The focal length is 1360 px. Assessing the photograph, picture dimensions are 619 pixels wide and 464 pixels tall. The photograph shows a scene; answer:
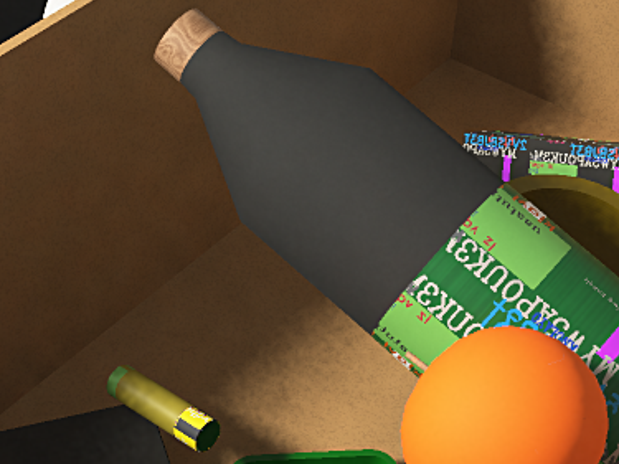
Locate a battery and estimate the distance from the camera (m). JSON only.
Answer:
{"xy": [164, 408], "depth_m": 0.669}

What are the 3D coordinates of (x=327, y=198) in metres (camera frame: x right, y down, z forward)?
(0.007, -0.013, 0.562)

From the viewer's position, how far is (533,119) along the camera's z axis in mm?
954

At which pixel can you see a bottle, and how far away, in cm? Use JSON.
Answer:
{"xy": [472, 269], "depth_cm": 55.2}

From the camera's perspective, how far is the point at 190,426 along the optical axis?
65.9cm

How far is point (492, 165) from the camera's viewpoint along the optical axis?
0.771 m

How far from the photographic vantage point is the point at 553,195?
0.693 meters

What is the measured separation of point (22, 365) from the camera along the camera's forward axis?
2.404 feet

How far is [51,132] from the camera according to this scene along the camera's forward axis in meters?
0.667

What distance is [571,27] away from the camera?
3.038 ft

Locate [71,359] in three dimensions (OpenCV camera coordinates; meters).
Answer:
(-0.136, 0.073, 0.769)

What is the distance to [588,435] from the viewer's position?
19.11 inches
